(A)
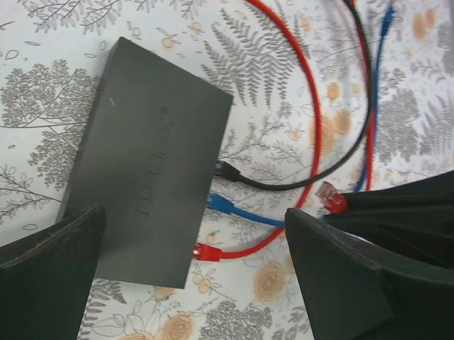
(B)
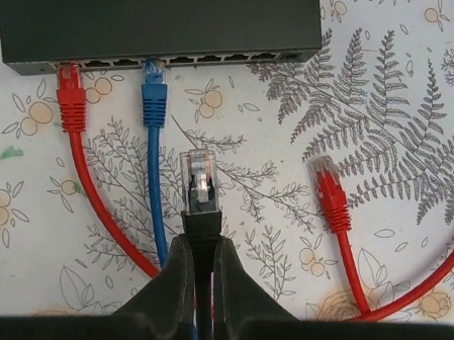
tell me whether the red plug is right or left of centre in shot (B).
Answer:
left
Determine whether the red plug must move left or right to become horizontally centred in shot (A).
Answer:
left
